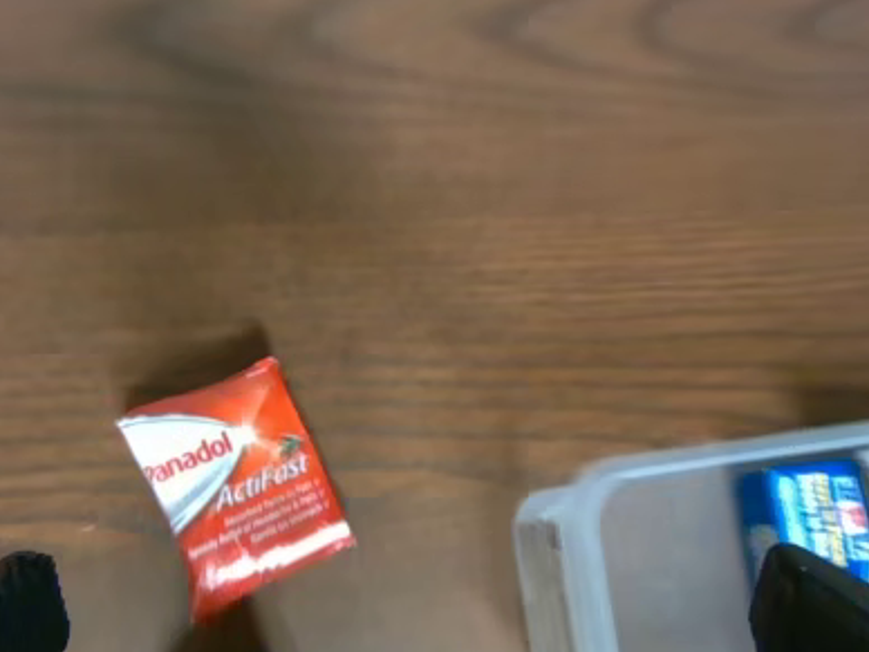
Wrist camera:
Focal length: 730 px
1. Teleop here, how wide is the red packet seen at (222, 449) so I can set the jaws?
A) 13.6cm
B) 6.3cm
B)
